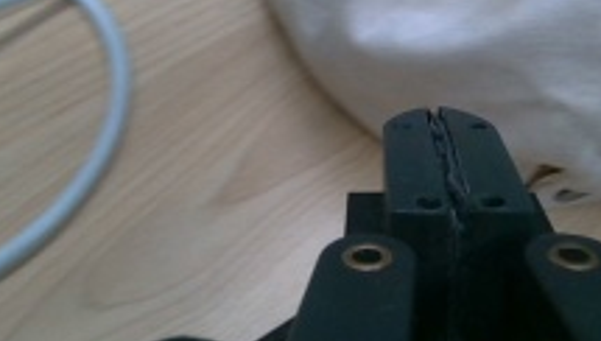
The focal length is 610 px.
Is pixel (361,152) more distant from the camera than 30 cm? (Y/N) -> N
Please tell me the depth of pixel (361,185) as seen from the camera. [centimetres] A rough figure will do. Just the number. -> 18
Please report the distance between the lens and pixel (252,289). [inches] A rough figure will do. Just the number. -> 7
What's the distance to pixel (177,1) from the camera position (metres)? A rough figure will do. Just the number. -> 0.22
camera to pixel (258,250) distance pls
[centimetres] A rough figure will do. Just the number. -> 17
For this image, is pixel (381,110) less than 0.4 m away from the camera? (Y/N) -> Y
